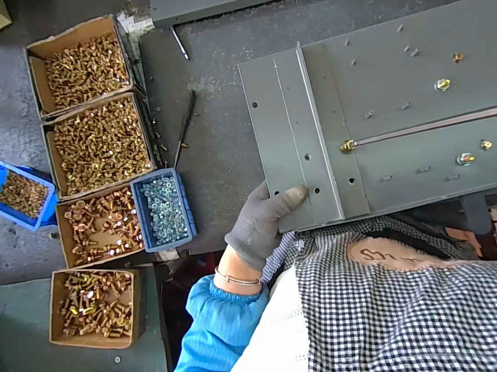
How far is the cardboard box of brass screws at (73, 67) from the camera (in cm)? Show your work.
Edge pixels: (32, 84), (125, 49)
Actual size ≈ 21.7 cm
Size in pixels = sqrt((125 - 32)^2 + (84 - 49)^2) = 99 px
Focal length ≈ 260 px
Depth = focal length * actual size / size in pixels = 260 * 21.7 / 99 = 57.0 cm
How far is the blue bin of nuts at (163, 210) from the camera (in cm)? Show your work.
Edge pixels: (153, 171), (173, 248)
Actual size ≈ 15.7 cm
Size in pixels = sqrt((173 - 153)^2 + (248 - 171)^2) = 80 px
Depth = focal length * actual size / size in pixels = 260 * 15.7 / 80 = 51.0 cm
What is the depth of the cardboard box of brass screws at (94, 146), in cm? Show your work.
Edge pixels: (48, 160), (151, 126)
Actual size ≈ 22.2 cm
Size in pixels = sqrt((151 - 48)^2 + (160 - 126)^2) = 108 px
Depth = focal length * actual size / size in pixels = 260 * 22.2 / 108 = 53.4 cm
